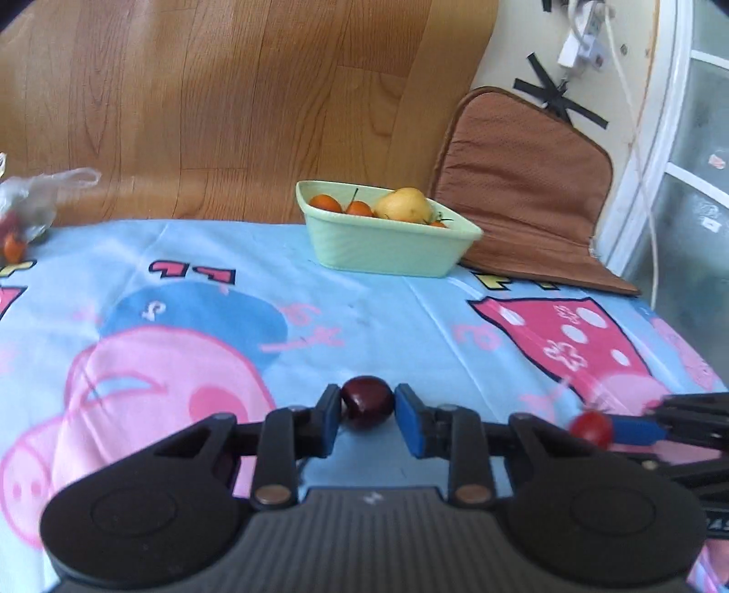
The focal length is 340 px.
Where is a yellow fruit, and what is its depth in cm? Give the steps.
Position in the image: (406, 205)
Edge pixels: (378, 200), (430, 207)
Apparent size = √((430 − 378)² + (207 − 200)²) = 52 px
Physical size ≈ 6.0 cm
Depth = focal length × physical size ÷ apparent size = 340 × 6.0 ÷ 52 = 39.2 cm
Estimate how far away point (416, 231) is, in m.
0.272
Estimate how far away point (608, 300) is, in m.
0.383
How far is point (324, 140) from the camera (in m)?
0.378
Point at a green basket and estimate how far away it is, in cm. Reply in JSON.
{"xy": [358, 243], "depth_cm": 27.7}
